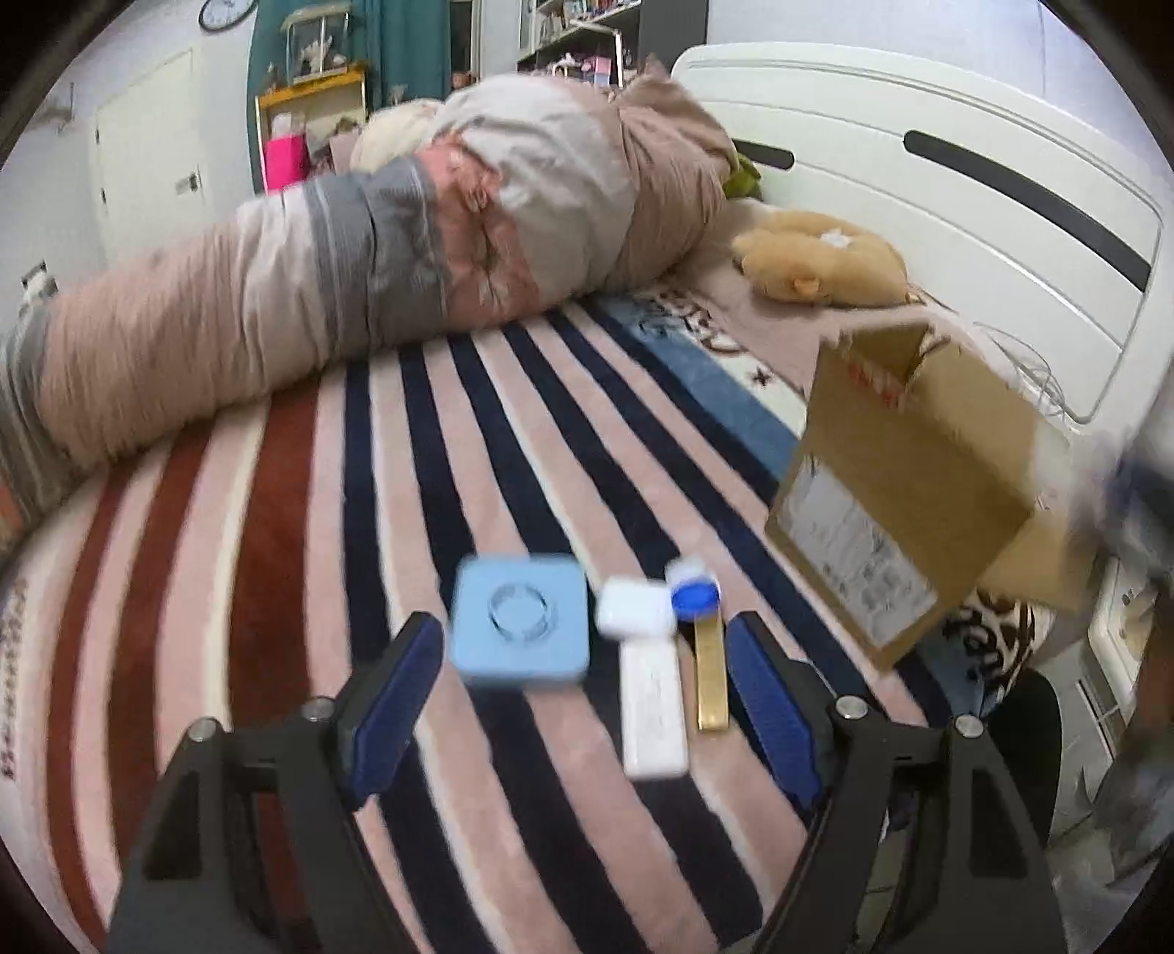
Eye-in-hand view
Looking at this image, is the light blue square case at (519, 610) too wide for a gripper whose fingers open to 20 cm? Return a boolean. False
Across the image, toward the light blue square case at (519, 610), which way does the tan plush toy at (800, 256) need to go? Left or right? Left.
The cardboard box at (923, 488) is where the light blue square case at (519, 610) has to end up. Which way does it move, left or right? Right.
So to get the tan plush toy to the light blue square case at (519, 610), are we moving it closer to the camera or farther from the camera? Closer.
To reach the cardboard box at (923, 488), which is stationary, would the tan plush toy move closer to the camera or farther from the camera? Closer.
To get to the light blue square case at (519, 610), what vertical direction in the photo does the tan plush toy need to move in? Down.
